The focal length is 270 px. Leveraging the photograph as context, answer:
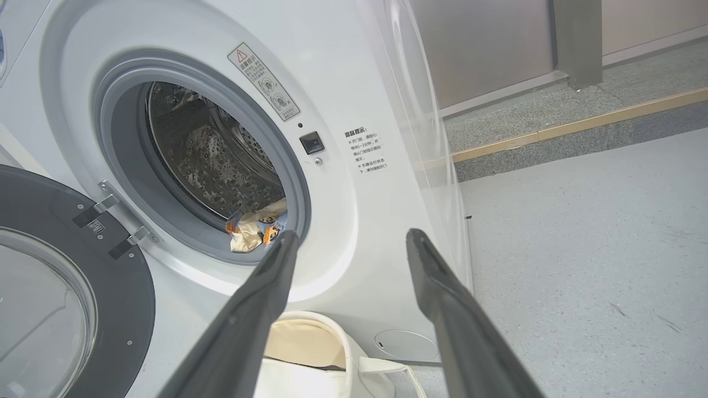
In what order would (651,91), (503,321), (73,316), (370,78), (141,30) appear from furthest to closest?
1. (651,91)
2. (503,321)
3. (73,316)
4. (141,30)
5. (370,78)

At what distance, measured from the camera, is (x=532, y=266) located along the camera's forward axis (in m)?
0.582

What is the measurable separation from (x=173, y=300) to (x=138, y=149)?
35.7cm

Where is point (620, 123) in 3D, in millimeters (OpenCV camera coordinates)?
(752, -208, 729)

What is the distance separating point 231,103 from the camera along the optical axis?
0.288m

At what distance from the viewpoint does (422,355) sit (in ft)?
1.521

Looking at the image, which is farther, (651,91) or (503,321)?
(651,91)

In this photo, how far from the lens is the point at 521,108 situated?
0.923 metres

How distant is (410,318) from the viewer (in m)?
0.406

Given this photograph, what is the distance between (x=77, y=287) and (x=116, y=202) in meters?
0.142

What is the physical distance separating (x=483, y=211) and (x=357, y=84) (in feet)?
2.178

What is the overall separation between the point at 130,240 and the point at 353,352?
0.421 metres

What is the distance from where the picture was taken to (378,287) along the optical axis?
1.252ft

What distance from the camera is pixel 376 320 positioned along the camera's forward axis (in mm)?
433

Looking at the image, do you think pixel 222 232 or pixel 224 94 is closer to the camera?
pixel 224 94

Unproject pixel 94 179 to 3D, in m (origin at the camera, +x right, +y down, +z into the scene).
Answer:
(-0.428, -0.030, 0.441)

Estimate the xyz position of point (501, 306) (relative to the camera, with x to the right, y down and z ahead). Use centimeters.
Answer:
(30.0, 21.8, 53.9)

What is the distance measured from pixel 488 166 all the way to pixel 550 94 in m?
0.379

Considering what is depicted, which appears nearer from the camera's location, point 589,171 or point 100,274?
point 100,274

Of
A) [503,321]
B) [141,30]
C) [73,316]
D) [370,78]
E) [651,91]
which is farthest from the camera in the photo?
[651,91]

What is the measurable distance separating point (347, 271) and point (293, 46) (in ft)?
0.912

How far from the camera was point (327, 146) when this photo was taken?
0.294 meters

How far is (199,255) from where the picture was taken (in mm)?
500
